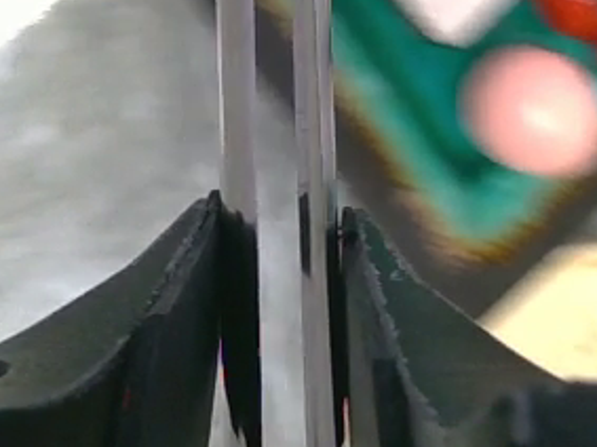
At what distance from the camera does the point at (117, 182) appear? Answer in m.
The depth is 0.318 m.

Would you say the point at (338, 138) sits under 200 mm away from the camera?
Nope.

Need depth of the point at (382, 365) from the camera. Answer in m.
I'd say 0.082 m.

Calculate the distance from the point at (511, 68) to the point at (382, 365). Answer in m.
Approximately 0.239 m.

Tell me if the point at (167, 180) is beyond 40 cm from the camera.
Nope.

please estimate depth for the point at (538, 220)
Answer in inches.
Roughly 13.5 in.

